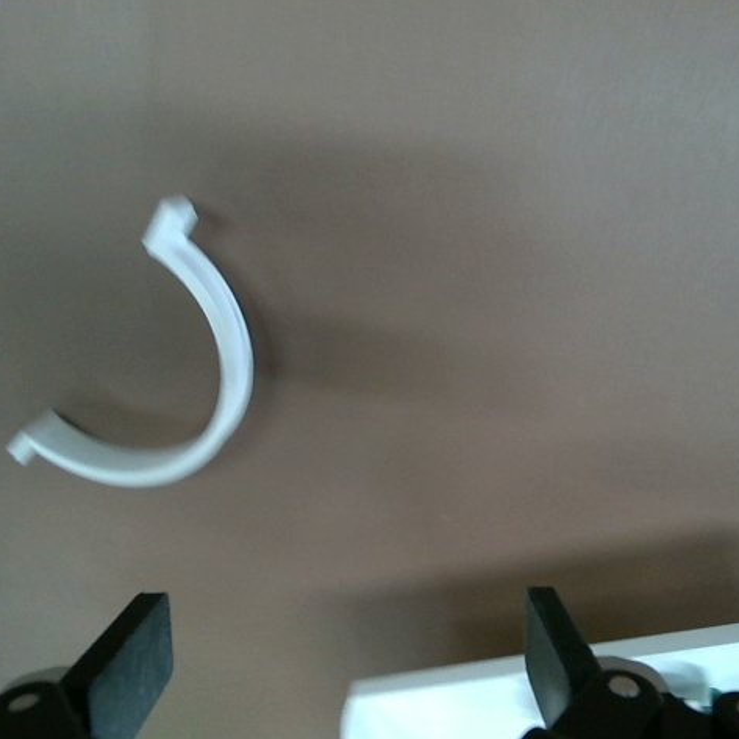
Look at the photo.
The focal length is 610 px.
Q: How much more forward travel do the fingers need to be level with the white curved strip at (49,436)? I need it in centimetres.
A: 19.9cm ahead.
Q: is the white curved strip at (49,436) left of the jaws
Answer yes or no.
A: yes
